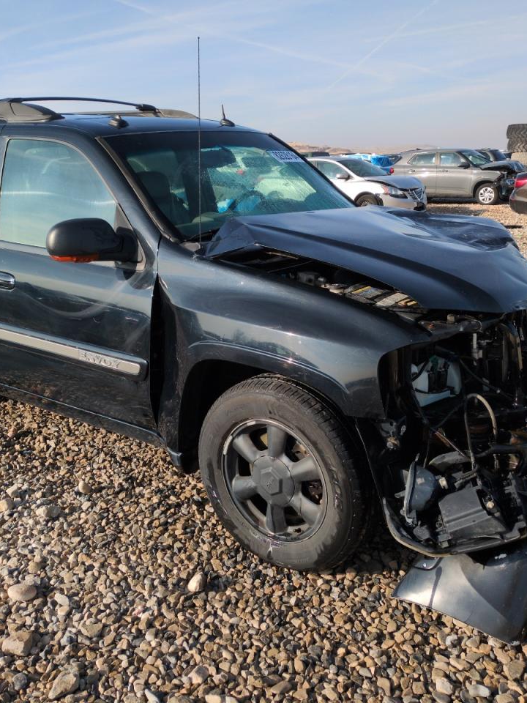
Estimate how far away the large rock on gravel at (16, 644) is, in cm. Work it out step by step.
Edges: (0, 643), (35, 643)
Real size ≈ 13.2 cm
Size in pixels = 35 − 0 = 35 px
Focal length ≈ 690 px
Distance = focal length × real size / size in pixels = 690 × 13.2 / 35 = 260.2 cm
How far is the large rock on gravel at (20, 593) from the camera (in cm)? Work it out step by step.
Edges: (7, 595), (37, 590)
Real size ≈ 12.8 cm
Size in pixels = √((37 − 7)² + (595 − 590)²) = 30 px
Distance = focal length × real size / size in pixels = 690 × 12.8 / 30 = 294.4 cm
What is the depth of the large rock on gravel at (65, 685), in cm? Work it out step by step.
Edges: (47, 693), (80, 679)
Real size ≈ 12.6 cm
Size in pixels = √((80 − 47)² + (693 − 679)²) = 36 px
Distance = focal length × real size / size in pixels = 690 × 12.6 / 36 = 241.5 cm
